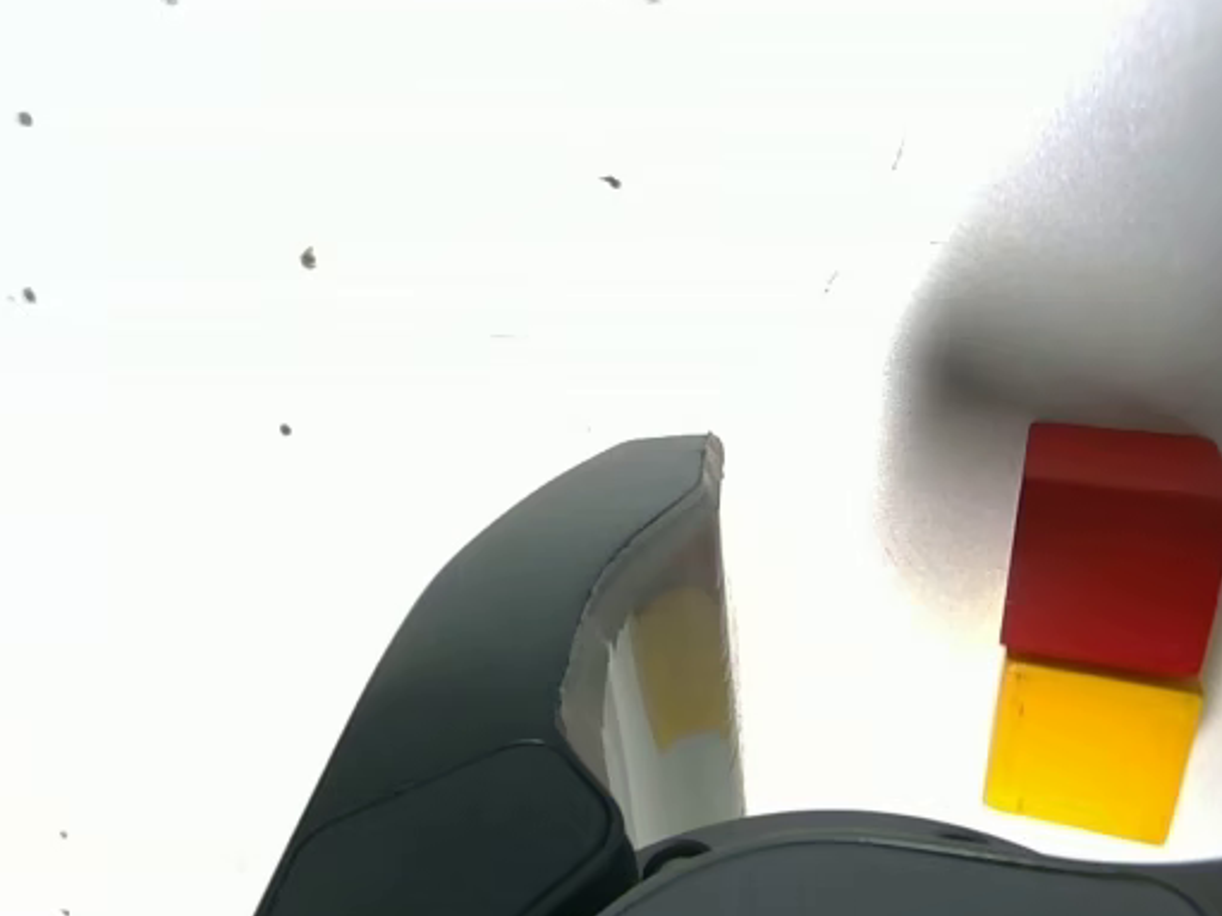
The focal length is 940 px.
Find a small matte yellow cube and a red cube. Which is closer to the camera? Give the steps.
Small matte yellow cube: pixel (1089, 744), depth ≈ 20.3 cm
Red cube: pixel (1127, 515), depth ≈ 18.2 cm
Depths: 18.2 < 20.3
Closer: red cube
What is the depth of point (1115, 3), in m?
0.184
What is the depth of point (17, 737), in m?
0.427
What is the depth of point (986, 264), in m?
0.211
